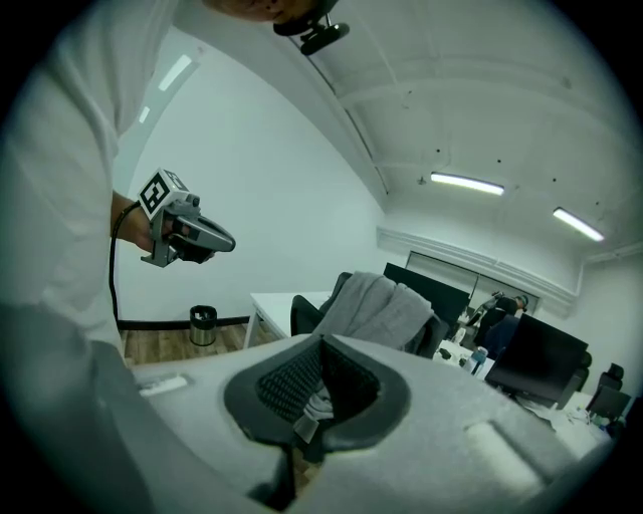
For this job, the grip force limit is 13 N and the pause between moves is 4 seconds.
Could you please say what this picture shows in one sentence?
A person in a white top holds a device with a black-and-white marker cube in a white-walled office with desks, chairs and monitors.
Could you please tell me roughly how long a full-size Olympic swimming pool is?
50 metres
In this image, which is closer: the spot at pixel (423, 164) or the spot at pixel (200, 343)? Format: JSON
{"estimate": "spot at pixel (200, 343)"}
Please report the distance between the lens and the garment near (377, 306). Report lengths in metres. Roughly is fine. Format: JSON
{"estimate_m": 0.3}
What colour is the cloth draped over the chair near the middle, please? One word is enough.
Grey
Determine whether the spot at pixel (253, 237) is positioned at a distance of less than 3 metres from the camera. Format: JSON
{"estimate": true}
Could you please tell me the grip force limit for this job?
13 N
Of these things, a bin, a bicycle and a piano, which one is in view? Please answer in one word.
Bin
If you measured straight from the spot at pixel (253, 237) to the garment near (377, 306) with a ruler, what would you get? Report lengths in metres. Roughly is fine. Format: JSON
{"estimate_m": 1.5}
